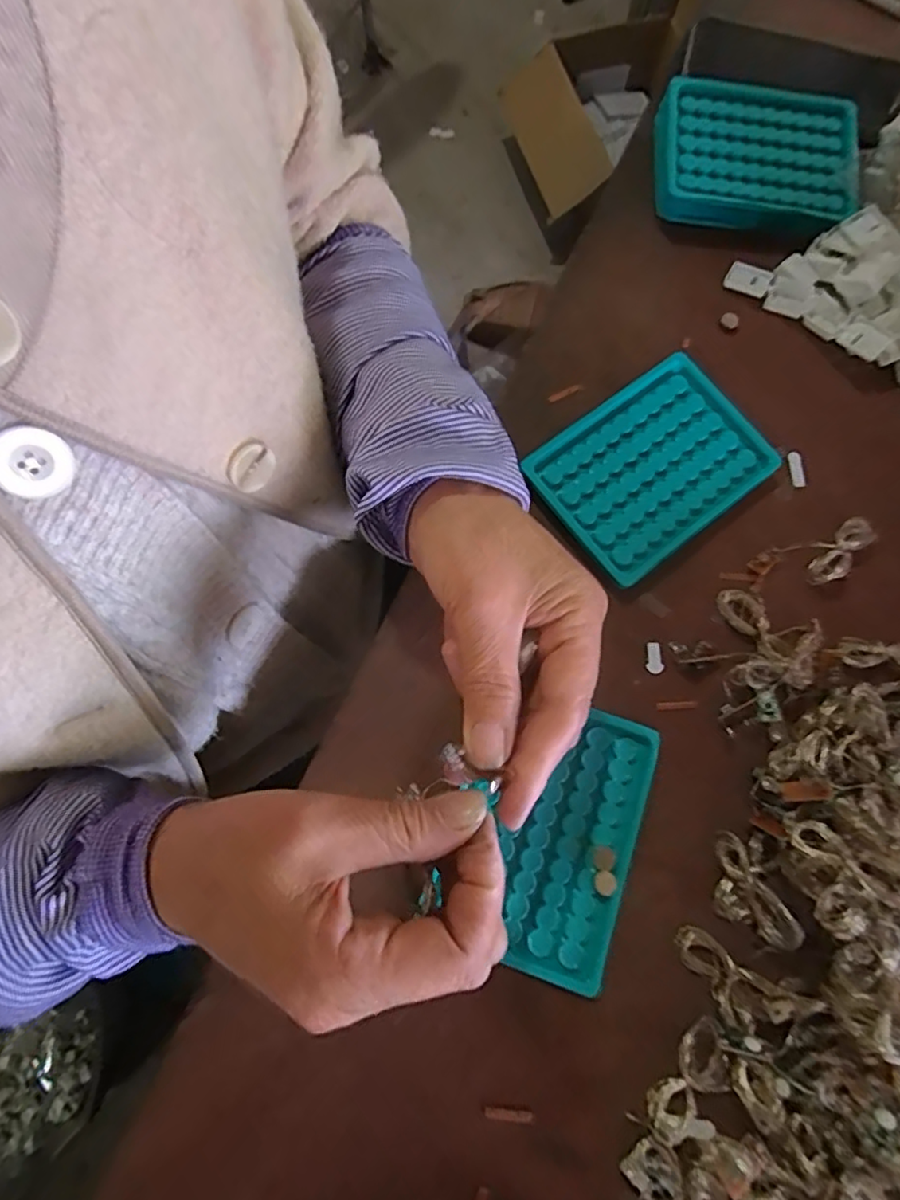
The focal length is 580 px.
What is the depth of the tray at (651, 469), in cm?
35.9
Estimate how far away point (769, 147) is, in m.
0.392
